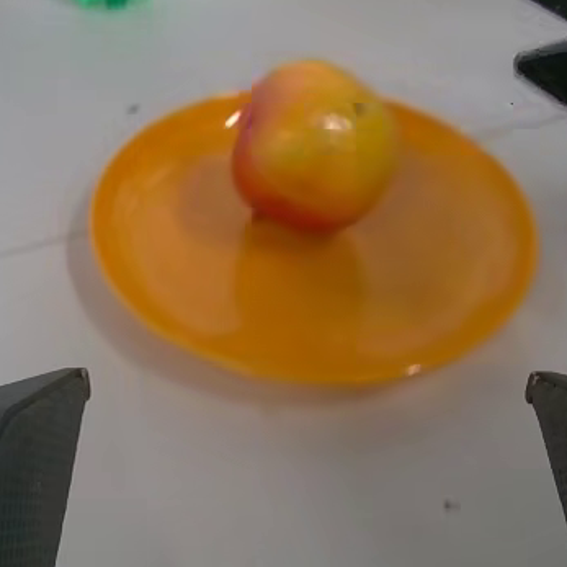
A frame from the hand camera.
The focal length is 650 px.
the fruit real width:
0.070 meters
camera range to the plate:
0.274 meters
